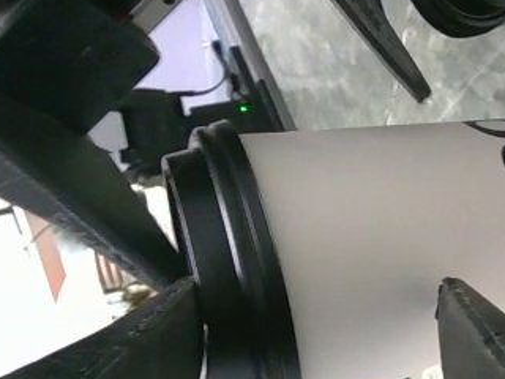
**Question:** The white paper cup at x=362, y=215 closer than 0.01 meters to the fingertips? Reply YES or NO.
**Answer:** NO

